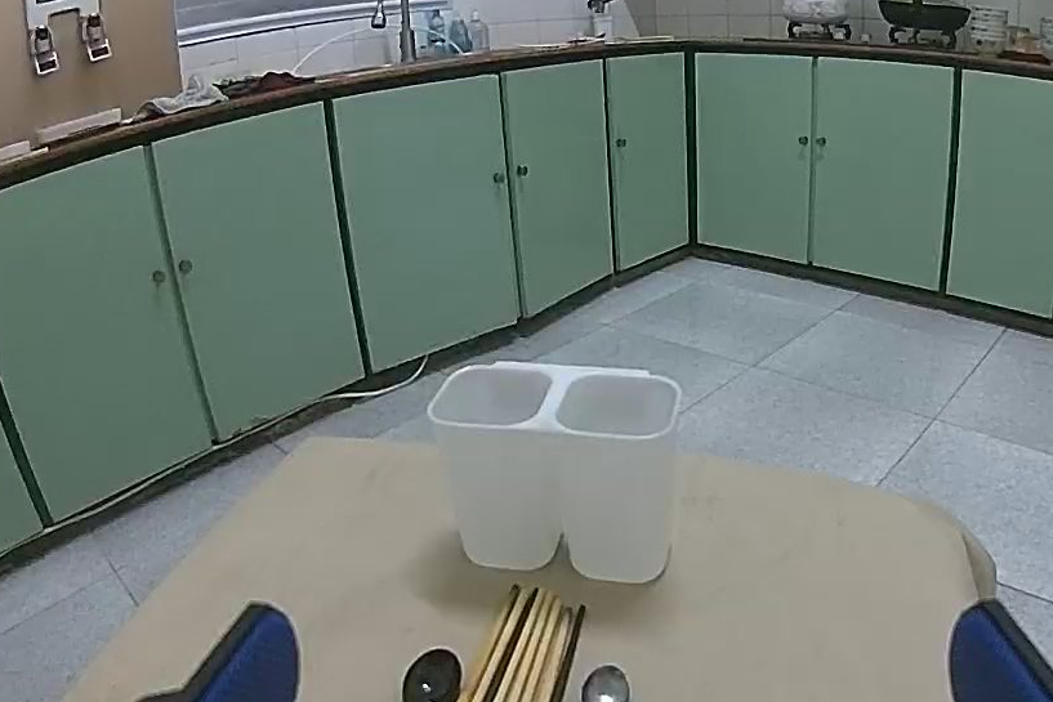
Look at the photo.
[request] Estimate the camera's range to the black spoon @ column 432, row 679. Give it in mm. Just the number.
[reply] 426
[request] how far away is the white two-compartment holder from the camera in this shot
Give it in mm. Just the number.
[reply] 466
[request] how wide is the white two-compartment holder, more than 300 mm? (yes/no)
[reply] no
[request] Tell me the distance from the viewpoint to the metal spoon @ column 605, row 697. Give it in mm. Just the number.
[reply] 419
